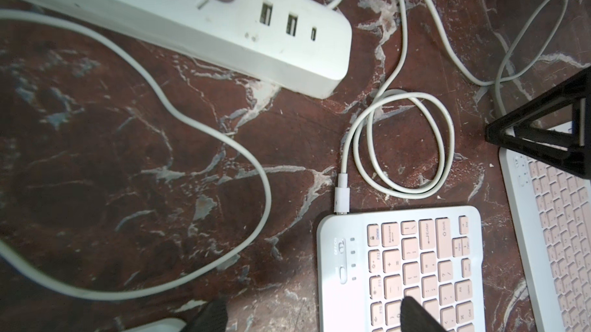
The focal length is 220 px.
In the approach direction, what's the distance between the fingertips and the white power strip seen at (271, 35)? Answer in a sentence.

To be level with the white power strip seen at (271, 35), the gripper must still advance 7.3 centimetres.

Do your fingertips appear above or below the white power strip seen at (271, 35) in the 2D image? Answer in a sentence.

The fingertips appear below the white power strip seen at (271, 35) in the 2D image.

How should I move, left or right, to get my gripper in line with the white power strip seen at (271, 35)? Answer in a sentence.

Measured against the claw, the white power strip seen at (271, 35) lies left.

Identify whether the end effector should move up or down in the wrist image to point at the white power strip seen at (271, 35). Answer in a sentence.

Seen from the hand camera, aiming at the white power strip seen at (271, 35) calls for a shift up.

